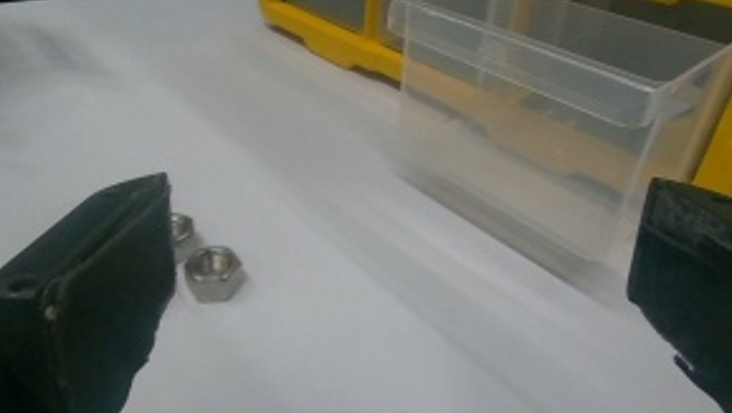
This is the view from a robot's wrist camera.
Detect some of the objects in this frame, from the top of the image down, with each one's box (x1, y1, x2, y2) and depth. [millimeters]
- silver hex nut: [170, 213, 203, 264], 249 mm
- silver hex nut: [185, 246, 246, 304], 223 mm

